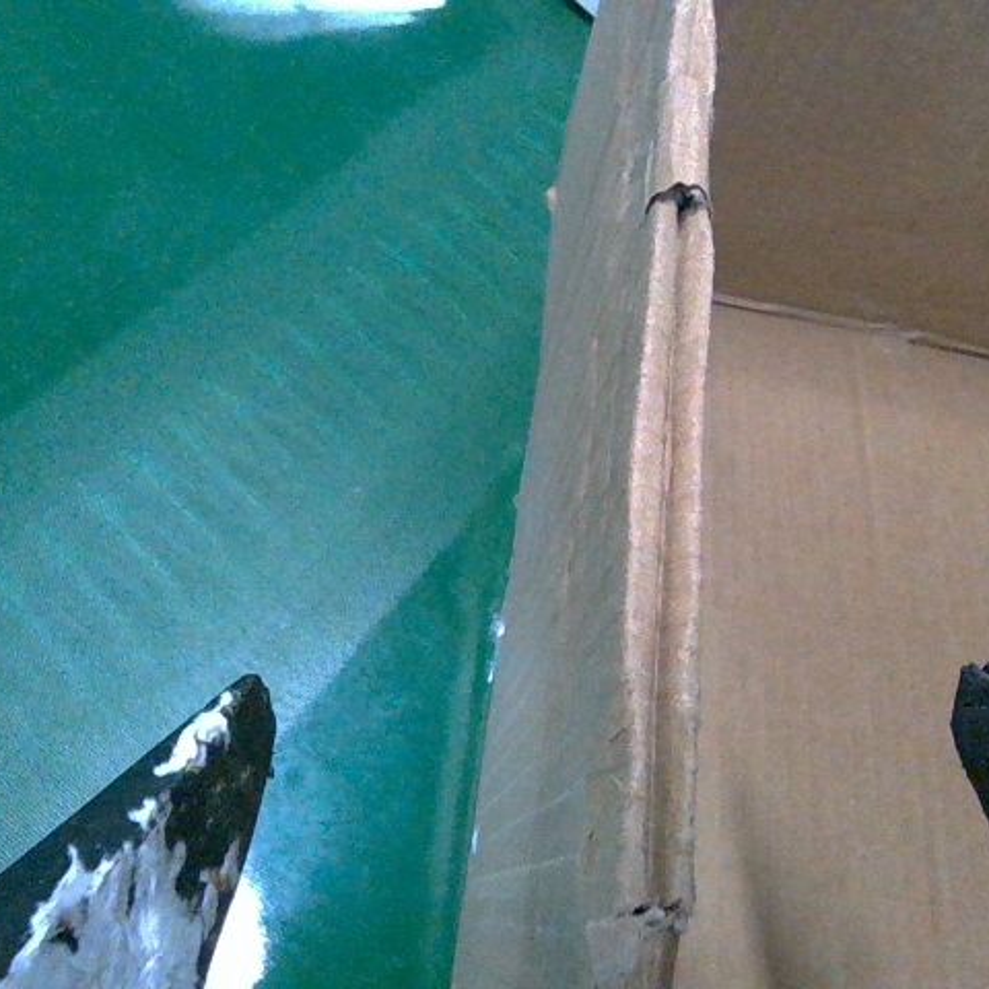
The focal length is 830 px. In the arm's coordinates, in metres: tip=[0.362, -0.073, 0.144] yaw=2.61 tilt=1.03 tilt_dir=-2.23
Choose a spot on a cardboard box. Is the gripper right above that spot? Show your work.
Cardboard box: pixel (728, 802)
Spot straight below the gripper: (625, 700)
Gap right in the picture ≈ 0.082 m
Gap up in the picture ≈ 0.016 m (as if seen from straight overhead; perspective puts the point's pixel below the landing spot)
Picture right, in the arm's axes = (cos(yaw), sin(yaw)) = (cos(2.61), sin(2.61)) = (-0.862, 0.507)
Picture up, in the arm's axes = (-sin(yaw), cos(yaw)) = (-0.507, -0.862)
Move = gap right * picture right + gap up * picture up = 0.082 * (-0.862, 0.507) + 0.016 * (-0.507, -0.862) = (-0.079, 0.028) m
New position = tip + move = (0.362, -0.073) + (-0.079, 0.028) = (0.283, -0.045) m
Distance to move = sqrt((-0.079)^2 + 0.028^2) = 0.084 m
Lined up (within 0.02 m)? 0.084 >= 0.02, so no
